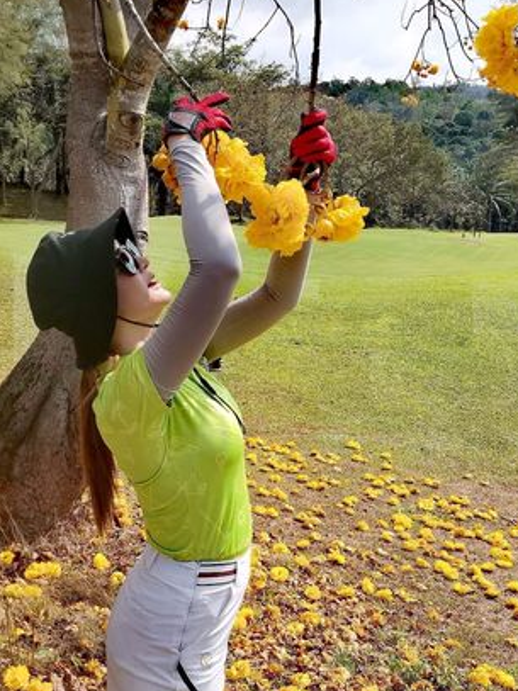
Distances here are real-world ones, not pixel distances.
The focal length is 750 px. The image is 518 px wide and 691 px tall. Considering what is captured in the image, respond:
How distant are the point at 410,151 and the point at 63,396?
1582 inches

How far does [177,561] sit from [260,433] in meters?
4.77

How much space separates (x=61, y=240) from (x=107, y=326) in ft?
0.77

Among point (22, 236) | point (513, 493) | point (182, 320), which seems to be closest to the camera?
point (182, 320)

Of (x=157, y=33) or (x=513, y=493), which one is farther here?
(x=513, y=493)

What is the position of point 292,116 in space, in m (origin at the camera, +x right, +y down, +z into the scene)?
(1.30, -8.82, 28.89)

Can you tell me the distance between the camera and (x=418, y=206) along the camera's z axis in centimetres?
4659

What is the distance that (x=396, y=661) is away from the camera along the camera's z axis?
3227 mm

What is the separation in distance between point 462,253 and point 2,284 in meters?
14.0

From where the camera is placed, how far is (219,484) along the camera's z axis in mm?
1612

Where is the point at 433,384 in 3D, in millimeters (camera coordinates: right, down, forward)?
(1884, 422, 8106)

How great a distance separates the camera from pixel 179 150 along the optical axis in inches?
57.1

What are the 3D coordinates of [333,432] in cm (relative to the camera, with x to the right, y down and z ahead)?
(66, 76, 658)

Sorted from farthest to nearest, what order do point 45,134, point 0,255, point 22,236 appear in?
1. point 45,134
2. point 22,236
3. point 0,255

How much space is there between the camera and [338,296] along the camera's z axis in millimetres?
11570

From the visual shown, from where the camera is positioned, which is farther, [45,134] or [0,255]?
[45,134]

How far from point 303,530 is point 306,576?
64cm

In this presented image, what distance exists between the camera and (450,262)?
1847cm

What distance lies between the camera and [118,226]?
1670 millimetres

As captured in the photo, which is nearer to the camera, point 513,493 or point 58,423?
point 58,423

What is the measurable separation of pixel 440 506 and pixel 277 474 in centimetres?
116

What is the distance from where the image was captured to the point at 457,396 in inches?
307

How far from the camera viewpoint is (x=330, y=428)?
6658 millimetres
